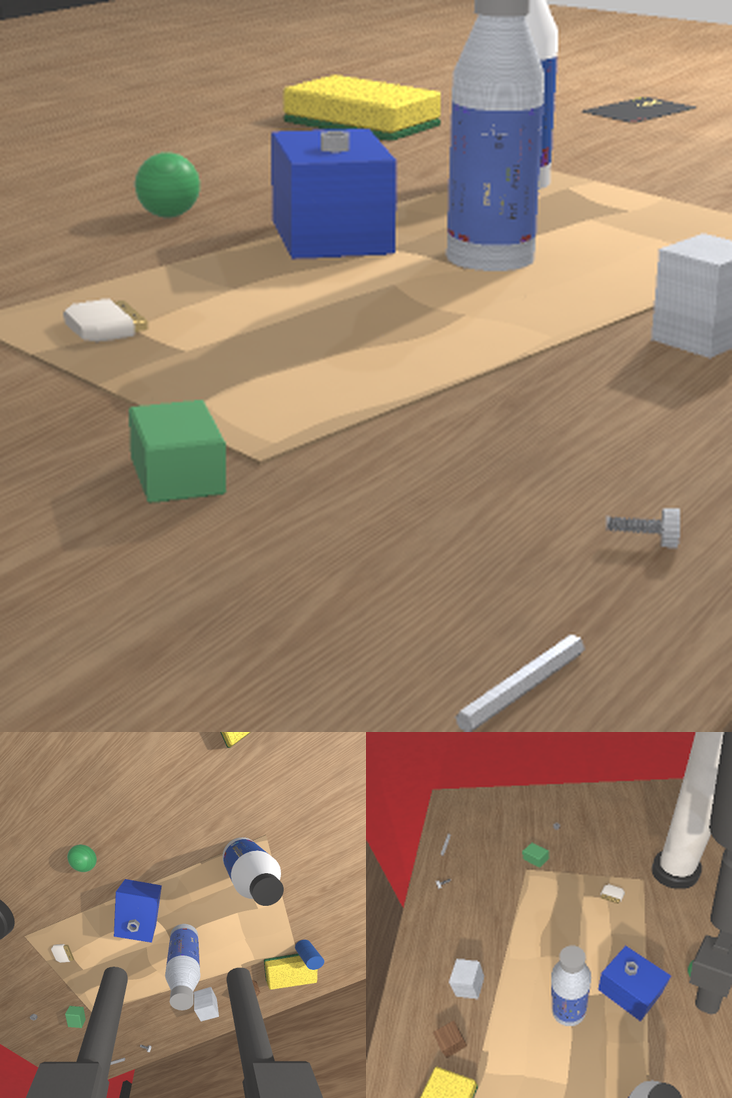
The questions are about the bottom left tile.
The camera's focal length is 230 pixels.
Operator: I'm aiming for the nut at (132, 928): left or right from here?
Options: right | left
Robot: left
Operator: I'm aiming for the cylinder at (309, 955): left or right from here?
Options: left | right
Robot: right
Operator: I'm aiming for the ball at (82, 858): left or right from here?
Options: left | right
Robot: left
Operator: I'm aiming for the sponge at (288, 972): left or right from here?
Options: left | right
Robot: right
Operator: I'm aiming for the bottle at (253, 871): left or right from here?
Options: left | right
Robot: right
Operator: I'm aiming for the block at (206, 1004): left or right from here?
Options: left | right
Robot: right
